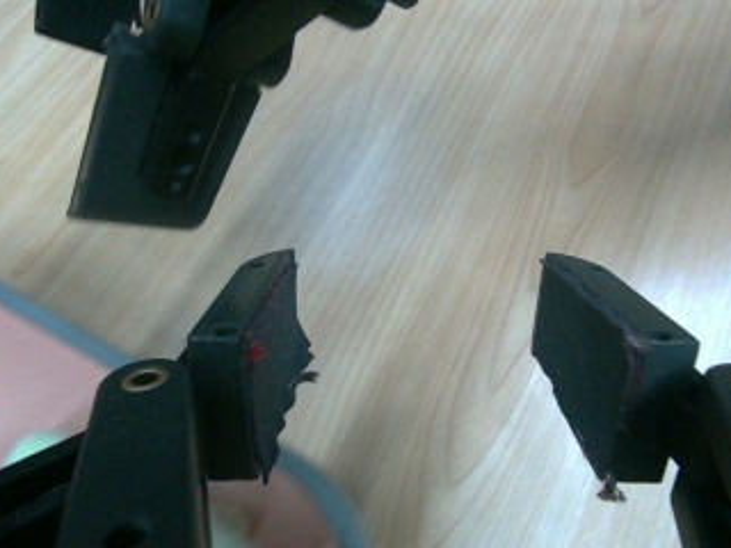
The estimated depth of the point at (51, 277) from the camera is 23.8 centimetres.
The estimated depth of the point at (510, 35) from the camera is 28.1 centimetres.
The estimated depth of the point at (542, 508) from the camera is 18.1 centimetres.
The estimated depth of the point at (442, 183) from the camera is 24.3 centimetres.
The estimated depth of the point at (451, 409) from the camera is 19.9 centimetres.
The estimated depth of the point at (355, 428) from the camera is 19.9 centimetres.
